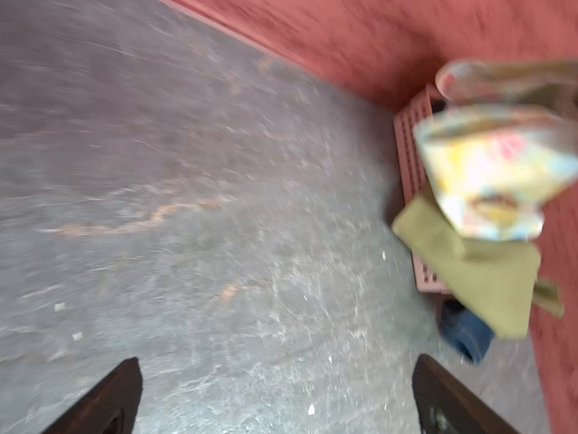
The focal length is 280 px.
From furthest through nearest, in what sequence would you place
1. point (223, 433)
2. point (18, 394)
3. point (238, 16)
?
point (238, 16)
point (223, 433)
point (18, 394)

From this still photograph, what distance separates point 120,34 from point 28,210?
0.717 ft

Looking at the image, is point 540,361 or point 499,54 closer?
point 499,54

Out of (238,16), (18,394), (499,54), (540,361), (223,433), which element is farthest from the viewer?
(540,361)

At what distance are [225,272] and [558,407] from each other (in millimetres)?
809

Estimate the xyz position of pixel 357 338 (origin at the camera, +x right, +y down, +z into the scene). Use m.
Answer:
(0.095, 0.160, 0.403)

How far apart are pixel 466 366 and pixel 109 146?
639 millimetres

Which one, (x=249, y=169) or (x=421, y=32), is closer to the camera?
(x=249, y=169)

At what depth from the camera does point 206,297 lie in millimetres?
308

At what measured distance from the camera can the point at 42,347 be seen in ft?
0.75

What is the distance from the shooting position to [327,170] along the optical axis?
45.0 cm

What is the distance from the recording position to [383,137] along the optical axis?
0.55m

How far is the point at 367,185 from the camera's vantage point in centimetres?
48.9

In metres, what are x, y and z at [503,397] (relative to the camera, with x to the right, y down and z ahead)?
(0.402, 0.316, 0.549)

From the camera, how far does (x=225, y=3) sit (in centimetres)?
39.8

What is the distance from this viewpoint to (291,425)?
12.81 inches

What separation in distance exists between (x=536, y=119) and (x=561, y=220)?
539 millimetres

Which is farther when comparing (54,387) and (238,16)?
(238,16)

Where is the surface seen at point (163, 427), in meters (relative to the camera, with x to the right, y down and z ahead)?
(-0.119, 0.185, 0.261)

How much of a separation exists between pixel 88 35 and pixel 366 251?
45.2 cm

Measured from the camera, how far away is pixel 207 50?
38.3 centimetres

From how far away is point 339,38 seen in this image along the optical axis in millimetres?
451
